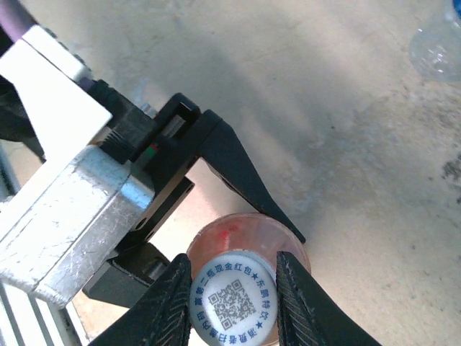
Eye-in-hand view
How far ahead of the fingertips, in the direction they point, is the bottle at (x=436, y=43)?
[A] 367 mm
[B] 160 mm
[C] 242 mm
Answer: C
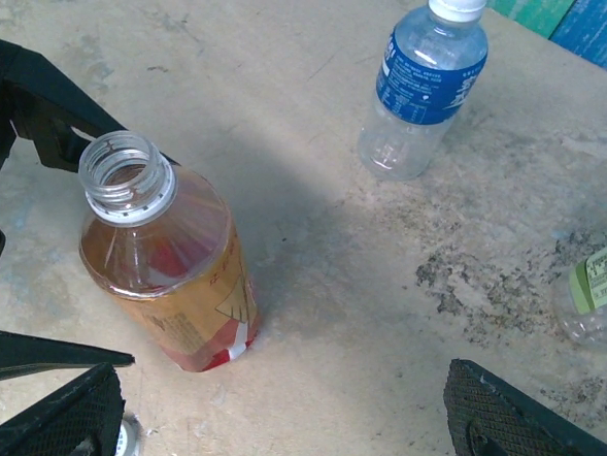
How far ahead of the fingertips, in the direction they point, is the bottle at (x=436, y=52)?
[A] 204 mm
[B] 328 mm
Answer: A
